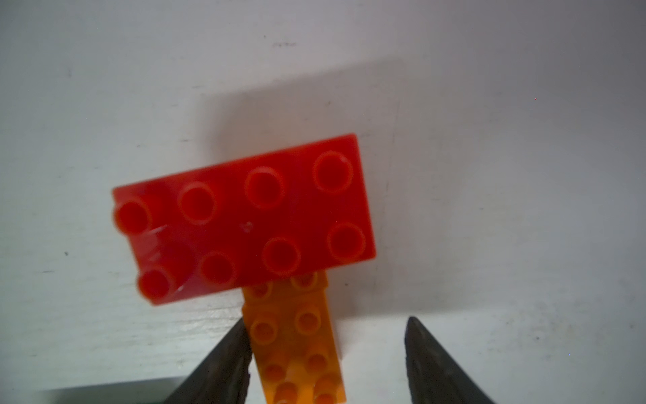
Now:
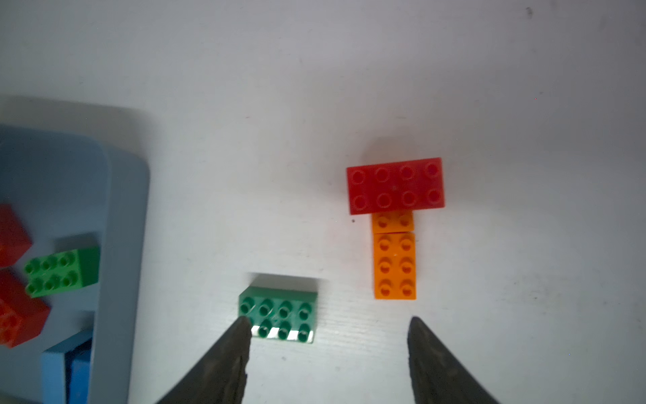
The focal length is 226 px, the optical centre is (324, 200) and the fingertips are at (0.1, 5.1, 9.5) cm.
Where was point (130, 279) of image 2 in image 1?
out of view
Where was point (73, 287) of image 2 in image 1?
out of view
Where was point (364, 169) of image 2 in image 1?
[148, 192]
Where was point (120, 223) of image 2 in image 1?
out of view
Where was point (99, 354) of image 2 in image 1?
out of view
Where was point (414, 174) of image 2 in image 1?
[284, 190]
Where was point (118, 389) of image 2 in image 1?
out of view
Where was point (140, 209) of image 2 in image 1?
out of view
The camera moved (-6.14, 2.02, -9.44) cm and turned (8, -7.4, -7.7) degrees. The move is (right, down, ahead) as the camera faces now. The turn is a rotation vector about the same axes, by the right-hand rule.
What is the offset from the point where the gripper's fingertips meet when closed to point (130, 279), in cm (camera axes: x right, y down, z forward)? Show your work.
In image 1: out of view, so can't triangulate
Depth ≈ 20.4 cm
Right of the camera ≈ -17.6 cm
Down from the camera ≈ 6.7 cm
From the fingertips = (right, down, depth) - fingertips = (-17.6, 6.7, 20.4) - (0.1, 5.1, 9.5) = (-17.7, 1.6, 10.9) cm
Would the fingertips close on that exact spot? no
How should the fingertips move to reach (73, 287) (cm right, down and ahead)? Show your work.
In image 1: out of view, so can't triangulate
Depth ≈ 19.5 cm
Right of the camera ≈ -21.7 cm
Down from the camera ≈ 7.0 cm
From the fingertips = (right, down, depth) - fingertips = (-21.7, 7.0, 19.5) - (0.1, 5.1, 9.5) = (-21.8, 1.9, 10.0) cm
Would the fingertips close on that exact spot? no
